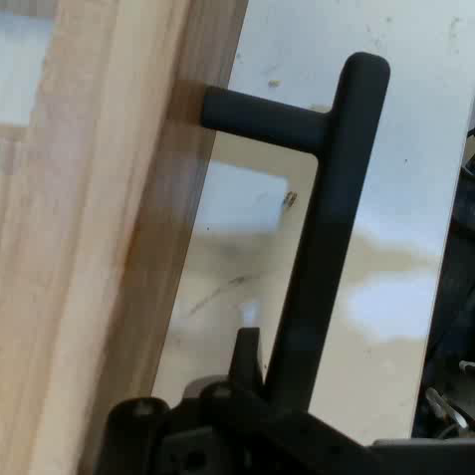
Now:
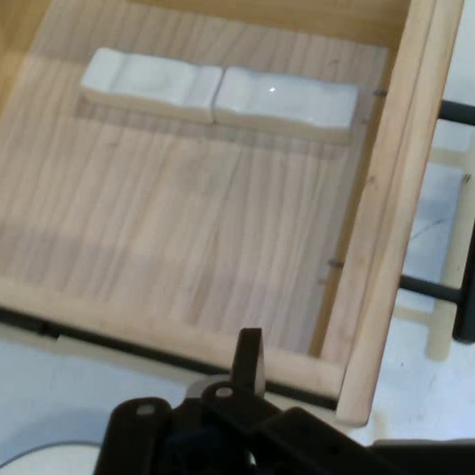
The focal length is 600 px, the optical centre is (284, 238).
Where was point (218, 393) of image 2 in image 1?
on the gripper
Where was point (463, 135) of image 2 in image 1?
hidden
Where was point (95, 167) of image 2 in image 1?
out of view
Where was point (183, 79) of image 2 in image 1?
out of view
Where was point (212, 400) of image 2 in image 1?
on the gripper
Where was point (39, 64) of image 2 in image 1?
out of view
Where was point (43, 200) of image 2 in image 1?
out of view
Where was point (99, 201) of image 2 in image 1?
out of view
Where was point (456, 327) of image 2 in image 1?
out of view
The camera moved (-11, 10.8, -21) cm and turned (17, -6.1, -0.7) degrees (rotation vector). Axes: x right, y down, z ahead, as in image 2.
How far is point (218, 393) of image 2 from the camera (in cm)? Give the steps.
In image 1: it moves with the camera, so can't triangulate
Depth by eye ≈ 12.8 cm
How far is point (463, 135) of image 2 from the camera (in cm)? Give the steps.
In image 1: hidden, so can't triangulate
Depth by eye ≈ 48.2 cm
